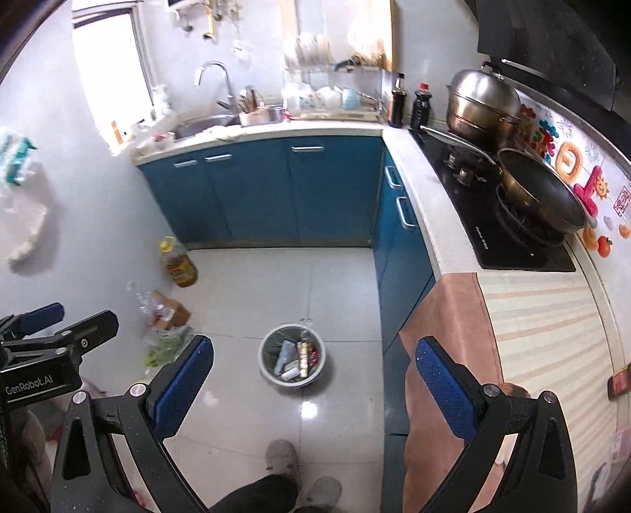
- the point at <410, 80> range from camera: 696mm
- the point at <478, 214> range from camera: 498mm
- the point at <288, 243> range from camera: 1441mm
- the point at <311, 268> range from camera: 1393mm
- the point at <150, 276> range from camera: 1149mm
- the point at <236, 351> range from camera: 1115mm
